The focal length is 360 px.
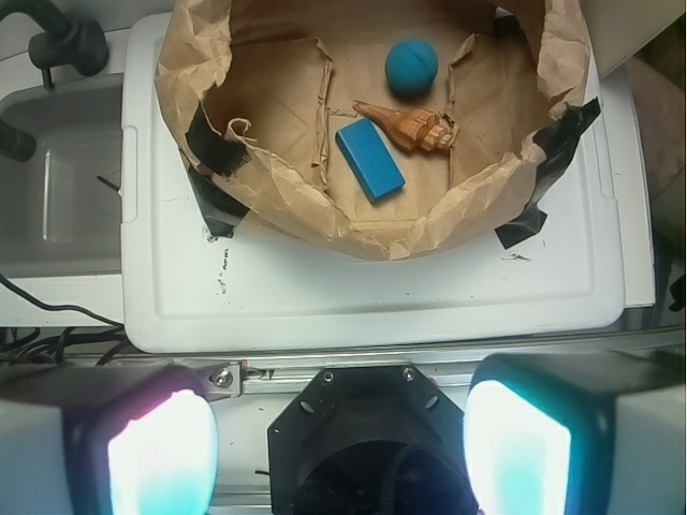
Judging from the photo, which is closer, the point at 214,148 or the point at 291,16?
the point at 214,148

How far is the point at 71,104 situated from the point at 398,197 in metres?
0.326

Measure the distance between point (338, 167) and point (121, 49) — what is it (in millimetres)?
237

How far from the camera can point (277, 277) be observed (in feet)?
0.936

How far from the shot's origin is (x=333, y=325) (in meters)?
0.281

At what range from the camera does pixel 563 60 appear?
18.6 centimetres

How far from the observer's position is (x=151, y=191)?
0.960ft

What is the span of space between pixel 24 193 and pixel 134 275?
16.8 cm

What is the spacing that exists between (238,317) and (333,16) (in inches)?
10.36

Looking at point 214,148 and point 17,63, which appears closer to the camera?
point 214,148

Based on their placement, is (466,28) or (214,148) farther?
(466,28)

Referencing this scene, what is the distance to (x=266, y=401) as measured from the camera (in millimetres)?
280

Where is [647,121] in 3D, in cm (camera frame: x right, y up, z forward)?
(28.8, 12.7, 28.5)

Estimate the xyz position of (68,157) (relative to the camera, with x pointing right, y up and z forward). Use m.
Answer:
(-0.255, 0.104, 0.332)

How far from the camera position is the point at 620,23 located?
0.238 meters

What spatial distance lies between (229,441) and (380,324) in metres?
0.154

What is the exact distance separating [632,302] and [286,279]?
0.952 ft

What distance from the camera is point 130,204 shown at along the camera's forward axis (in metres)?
0.293

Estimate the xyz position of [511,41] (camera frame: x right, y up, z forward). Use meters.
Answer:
(0.154, 0.184, 0.278)

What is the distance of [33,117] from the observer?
0.330 meters

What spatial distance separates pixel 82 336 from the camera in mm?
305
